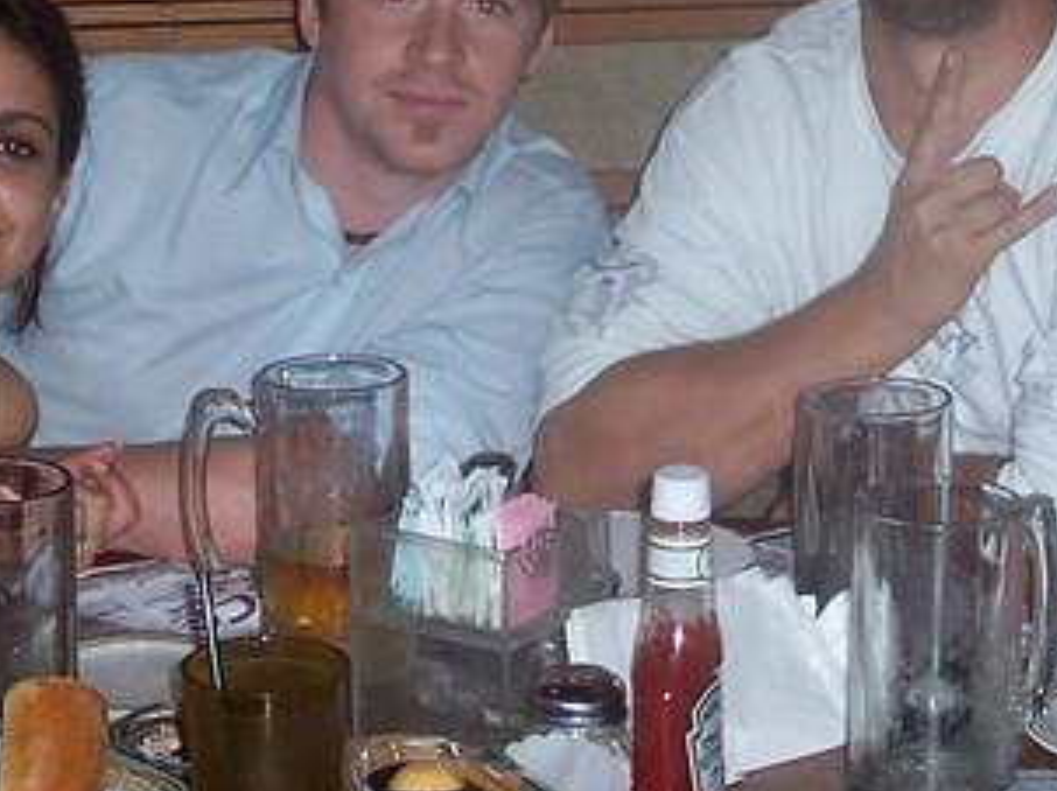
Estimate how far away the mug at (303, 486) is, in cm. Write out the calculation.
Edges: (297, 356), (299, 636)
Actual size: about 17.2 cm
Size in pixels = sqrt((299 - 297)^2 + (636 - 356)^2) = 280 px
Focal length: about 2970 px
Distance = focal length * actual size / size in pixels = 2970 * 17.2 / 280 = 182.4 cm
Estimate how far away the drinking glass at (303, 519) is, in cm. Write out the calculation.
Edges: (340, 353), (340, 647)
Actual size: about 18.1 cm
Size in pixels = 647 - 353 = 294 px
Distance = focal length * actual size / size in pixels = 2970 * 18.1 / 294 = 182.8 cm
